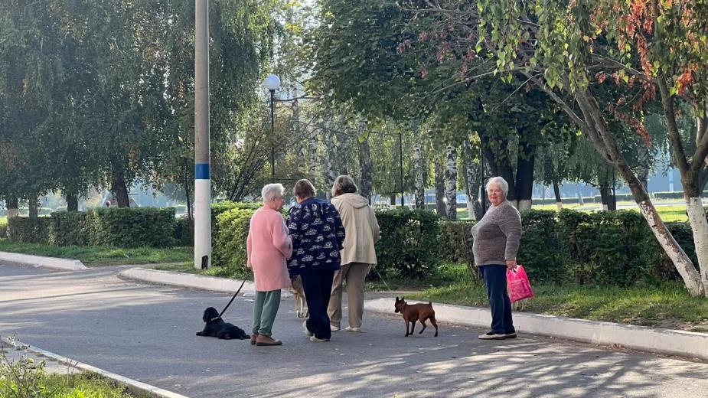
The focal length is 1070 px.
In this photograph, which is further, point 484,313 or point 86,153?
point 86,153

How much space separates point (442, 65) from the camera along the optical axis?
1912cm

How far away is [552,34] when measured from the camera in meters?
10.9

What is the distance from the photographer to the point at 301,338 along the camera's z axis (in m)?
11.6

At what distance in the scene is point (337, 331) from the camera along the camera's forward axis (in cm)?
1210

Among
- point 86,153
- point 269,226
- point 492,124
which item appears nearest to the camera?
point 269,226

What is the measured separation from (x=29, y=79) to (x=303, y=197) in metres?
24.8

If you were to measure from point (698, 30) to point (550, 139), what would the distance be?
36.8 ft

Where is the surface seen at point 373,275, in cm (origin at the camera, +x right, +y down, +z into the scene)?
(31, 124, 1728)

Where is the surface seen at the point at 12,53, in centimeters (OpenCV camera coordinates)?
(-1102, -471, 3438)

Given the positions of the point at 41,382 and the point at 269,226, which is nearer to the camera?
the point at 41,382

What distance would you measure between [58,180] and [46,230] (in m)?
1.82

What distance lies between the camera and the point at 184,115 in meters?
33.4

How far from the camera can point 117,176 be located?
36625 millimetres

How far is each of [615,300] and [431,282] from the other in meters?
5.26

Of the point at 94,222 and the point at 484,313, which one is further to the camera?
the point at 94,222

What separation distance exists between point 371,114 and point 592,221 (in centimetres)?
771

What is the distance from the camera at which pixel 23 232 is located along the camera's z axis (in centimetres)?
3762

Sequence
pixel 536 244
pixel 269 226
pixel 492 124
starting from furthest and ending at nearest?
pixel 492 124 > pixel 536 244 > pixel 269 226

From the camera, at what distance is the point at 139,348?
10.8 meters

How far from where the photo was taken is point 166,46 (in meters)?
33.5

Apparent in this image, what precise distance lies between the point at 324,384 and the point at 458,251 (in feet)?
25.3

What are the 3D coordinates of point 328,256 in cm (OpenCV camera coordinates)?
(-27, 61, 1119)
